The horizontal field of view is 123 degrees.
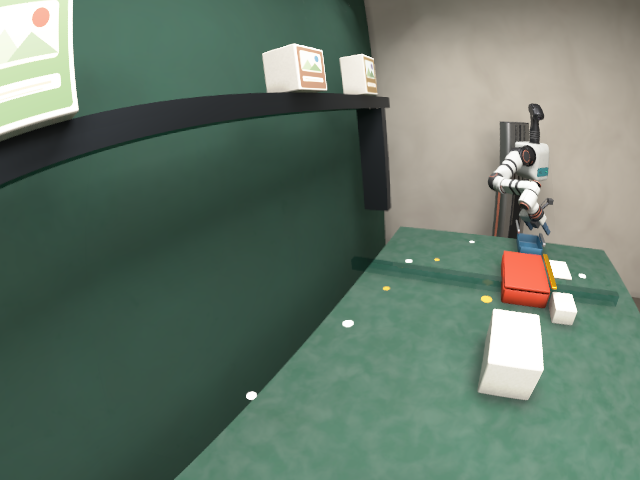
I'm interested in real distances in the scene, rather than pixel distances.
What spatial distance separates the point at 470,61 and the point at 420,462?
214.2 cm

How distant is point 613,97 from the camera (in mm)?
1113

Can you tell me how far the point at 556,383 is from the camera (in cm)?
46.3

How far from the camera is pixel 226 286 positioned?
102.0 cm

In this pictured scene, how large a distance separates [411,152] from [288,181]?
1214 mm

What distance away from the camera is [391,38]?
1772mm

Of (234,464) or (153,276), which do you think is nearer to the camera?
(234,464)

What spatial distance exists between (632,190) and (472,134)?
1312 millimetres

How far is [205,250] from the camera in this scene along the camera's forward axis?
0.924 m

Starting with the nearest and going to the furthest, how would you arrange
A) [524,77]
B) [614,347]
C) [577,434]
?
[577,434] → [614,347] → [524,77]

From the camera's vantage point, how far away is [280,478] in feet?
1.328

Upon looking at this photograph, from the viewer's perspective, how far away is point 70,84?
277mm

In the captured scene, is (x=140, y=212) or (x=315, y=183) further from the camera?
(x=315, y=183)

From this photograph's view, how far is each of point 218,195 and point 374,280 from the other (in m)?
0.593

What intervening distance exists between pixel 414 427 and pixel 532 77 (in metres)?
2.079

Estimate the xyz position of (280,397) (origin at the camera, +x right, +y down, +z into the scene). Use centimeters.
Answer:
(-8.6, 34.2, 58.5)

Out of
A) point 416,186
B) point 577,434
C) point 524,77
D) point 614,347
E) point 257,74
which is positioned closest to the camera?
point 577,434

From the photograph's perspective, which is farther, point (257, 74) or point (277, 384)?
point (257, 74)

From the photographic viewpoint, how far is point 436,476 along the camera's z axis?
14.48 inches

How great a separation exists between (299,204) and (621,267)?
2431mm

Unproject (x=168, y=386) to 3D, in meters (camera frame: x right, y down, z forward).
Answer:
(-0.496, 0.479, 0.811)

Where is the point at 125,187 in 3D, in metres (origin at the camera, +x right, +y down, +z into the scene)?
(-0.507, -0.137, 0.658)

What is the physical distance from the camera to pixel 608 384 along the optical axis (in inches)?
15.57
